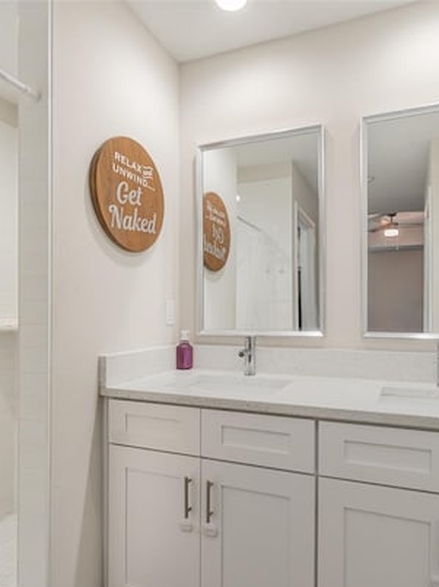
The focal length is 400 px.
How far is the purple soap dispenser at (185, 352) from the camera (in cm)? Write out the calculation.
Edges: (184, 330), (184, 370)
Actual span: about 19.5 cm
Span in the image = 370 - 330 = 40 px
Distance = focal length * actual span / span in the image = 400 * 19.5 / 40 = 195.0 cm
